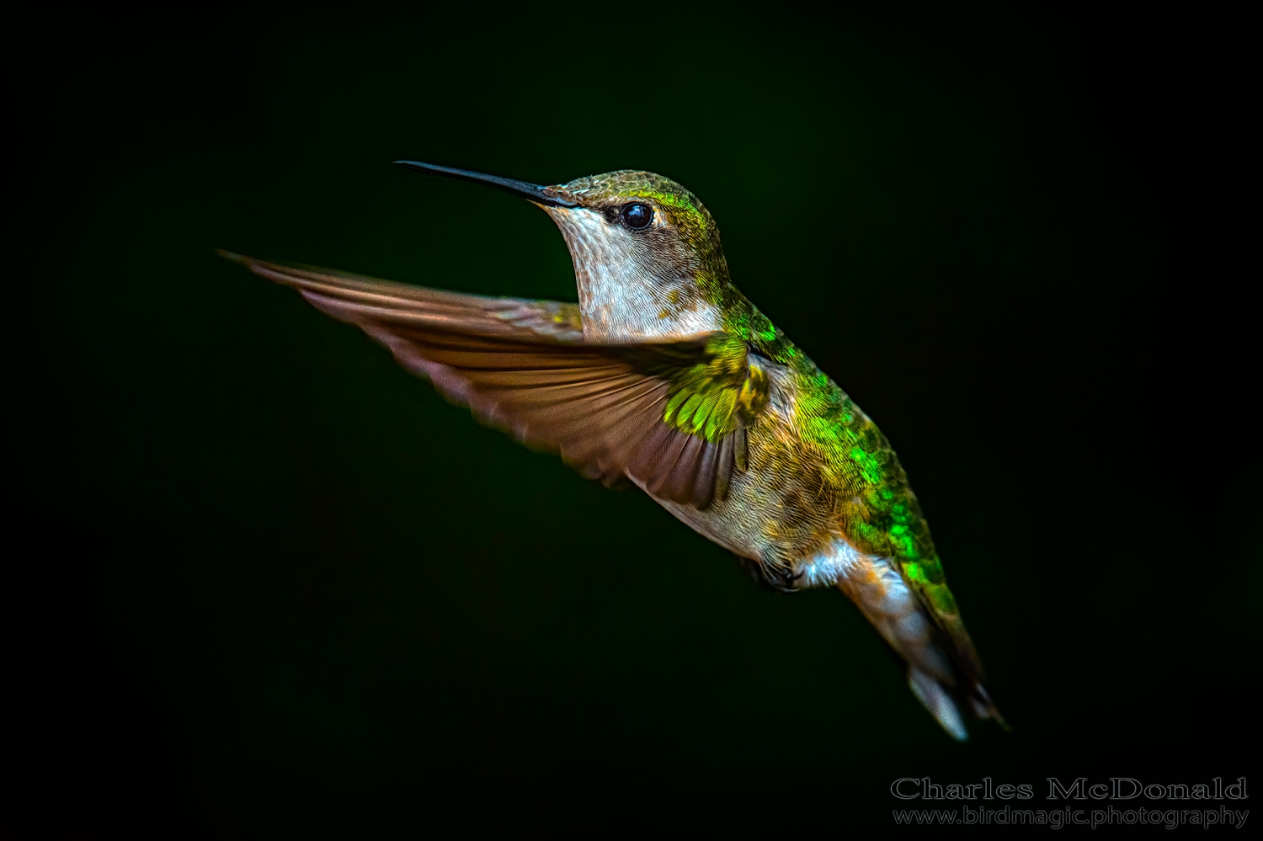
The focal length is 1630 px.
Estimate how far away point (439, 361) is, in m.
0.141
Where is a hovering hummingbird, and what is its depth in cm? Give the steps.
Position in the image: (682, 407)
Edge pixels: (398, 161), (998, 716)
Apparent span = sqrt((998 - 398)**2 + (716 - 161)**2) = 817 px
Physical span ~ 8.1 cm
Distance from the camera = focal length * physical span / apparent span = 1630 * 8.1 / 817 = 16.2 cm
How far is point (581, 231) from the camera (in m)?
0.160
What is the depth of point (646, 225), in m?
0.160
